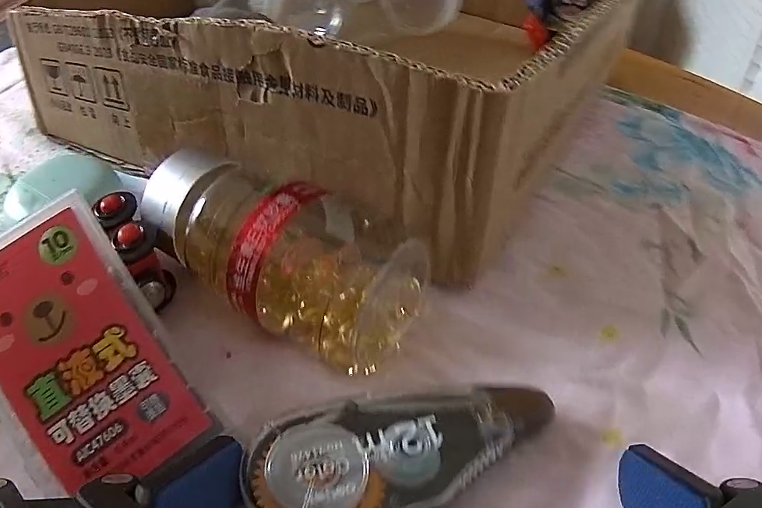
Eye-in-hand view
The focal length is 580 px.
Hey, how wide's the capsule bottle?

Looks like 1.7 inches.

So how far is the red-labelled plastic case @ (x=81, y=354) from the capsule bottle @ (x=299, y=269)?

My estimate is 2.6 inches.

